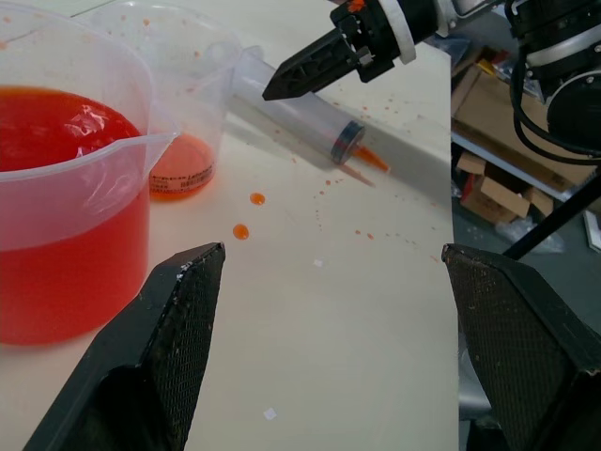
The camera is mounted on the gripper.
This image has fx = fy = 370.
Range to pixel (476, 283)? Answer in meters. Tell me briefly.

Pixel (476, 283) has a depth from the camera of 0.09 meters.

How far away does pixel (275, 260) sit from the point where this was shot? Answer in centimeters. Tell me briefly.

The camera is separated from pixel (275, 260) by 22 centimeters.

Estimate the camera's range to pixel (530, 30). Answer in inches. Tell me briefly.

Seen from the camera, pixel (530, 30) lies at a depth of 11 inches.

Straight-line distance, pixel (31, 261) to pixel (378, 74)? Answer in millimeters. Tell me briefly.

As the crow flies, pixel (31, 261) to pixel (378, 74) is 265 millimeters.

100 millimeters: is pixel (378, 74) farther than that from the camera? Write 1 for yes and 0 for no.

1

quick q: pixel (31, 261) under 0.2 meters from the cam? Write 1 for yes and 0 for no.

1

